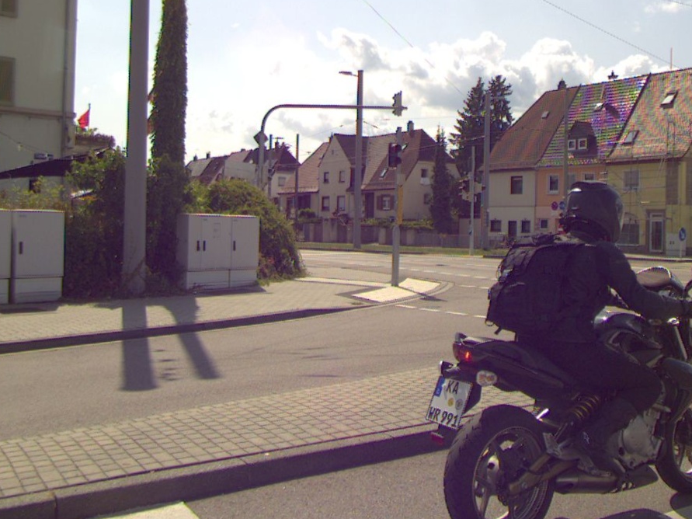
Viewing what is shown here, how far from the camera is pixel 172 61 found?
53.4 ft

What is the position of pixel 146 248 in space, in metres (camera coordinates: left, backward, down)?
(4.01, -15.27, -0.23)

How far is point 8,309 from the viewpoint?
11.3 m

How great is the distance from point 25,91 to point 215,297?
1740 cm

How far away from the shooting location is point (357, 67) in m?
37.9

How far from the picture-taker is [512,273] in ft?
11.1

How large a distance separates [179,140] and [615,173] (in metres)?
43.7

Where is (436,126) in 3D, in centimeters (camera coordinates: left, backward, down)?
(-783, -6648, -1123)

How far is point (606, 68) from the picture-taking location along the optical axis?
6016 centimetres

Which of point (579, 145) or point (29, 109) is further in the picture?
point (579, 145)

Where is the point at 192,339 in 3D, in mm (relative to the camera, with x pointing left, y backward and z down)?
(1914, -9502, 937)

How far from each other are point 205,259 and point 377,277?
4171mm

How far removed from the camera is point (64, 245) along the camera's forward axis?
13532 millimetres

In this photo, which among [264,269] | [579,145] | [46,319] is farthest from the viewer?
[579,145]

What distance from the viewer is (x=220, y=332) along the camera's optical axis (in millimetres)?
10033

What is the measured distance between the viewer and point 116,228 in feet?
46.6

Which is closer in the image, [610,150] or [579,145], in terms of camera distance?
[610,150]

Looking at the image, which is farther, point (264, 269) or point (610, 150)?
point (610, 150)

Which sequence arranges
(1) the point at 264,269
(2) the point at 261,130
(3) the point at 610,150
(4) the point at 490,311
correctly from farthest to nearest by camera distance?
(3) the point at 610,150
(2) the point at 261,130
(1) the point at 264,269
(4) the point at 490,311

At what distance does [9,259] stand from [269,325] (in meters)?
4.96

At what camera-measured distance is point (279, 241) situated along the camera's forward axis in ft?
61.2

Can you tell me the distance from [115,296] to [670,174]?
4557cm

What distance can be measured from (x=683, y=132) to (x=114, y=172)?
45612 mm
